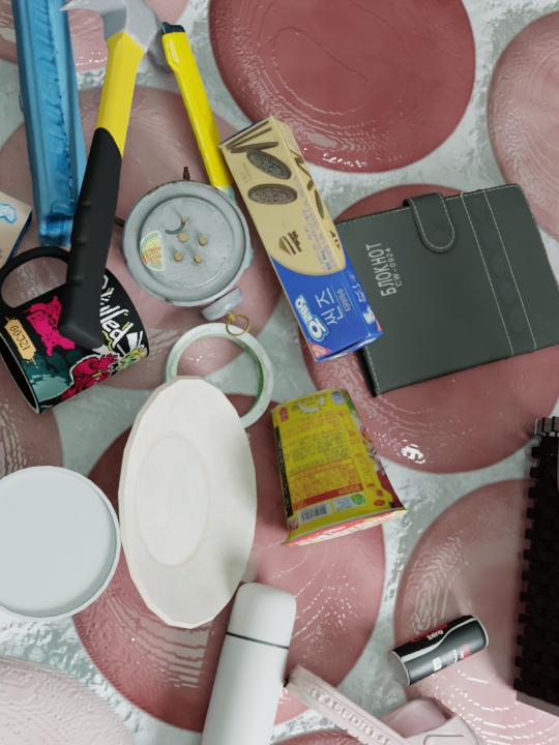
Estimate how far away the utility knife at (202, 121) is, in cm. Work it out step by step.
Edge pixels: (167, 23), (227, 197)
True span parallel to the image plane ≈ 15.9 cm
Span in the image = √((227 - 167)² + (197 - 23)²) = 184 px
Focal length ≈ 950 px
Distance from the camera = focal length · true span / span in the image = 950 · 15.9 / 184 = 82.1 cm
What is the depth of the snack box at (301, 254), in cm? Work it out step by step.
Edge pixels: (249, 126), (352, 352)
True span parallel to the image plane ≈ 21.2 cm
Span in the image = √((352 - 249)² + (352 - 126)²) = 248 px
Distance from the camera = focal length · true span / span in the image = 950 · 21.2 / 248 = 81.2 cm
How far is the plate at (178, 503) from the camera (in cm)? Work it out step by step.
Edge pixels: (186, 378), (186, 629)
True span parallel to the image plane ≈ 19.2 cm
Span in the image = 629 - 378 = 251 px
Distance from the camera = focal length · true span / span in the image = 950 · 19.2 / 251 = 72.7 cm
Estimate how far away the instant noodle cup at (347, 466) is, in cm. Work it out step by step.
Edge pixels: (308, 394), (348, 535)
True span parallel to the image plane ≈ 12.0 cm
Span in the image = √((348 - 308)² + (535 - 394)²) = 147 px
Distance from the camera = focal length · true span / span in the image = 950 · 12.0 / 147 = 77.6 cm
